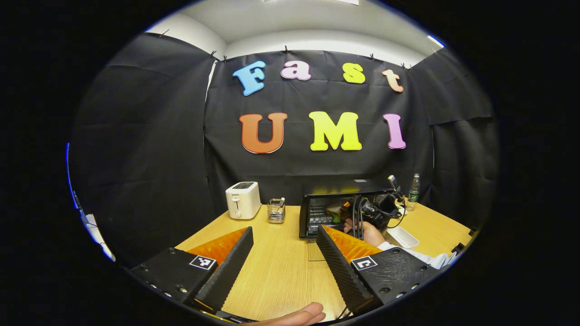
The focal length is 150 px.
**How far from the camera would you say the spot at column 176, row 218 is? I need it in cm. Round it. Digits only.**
57

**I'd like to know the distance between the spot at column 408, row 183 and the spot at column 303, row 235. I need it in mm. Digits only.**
894

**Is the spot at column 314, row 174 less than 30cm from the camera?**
no

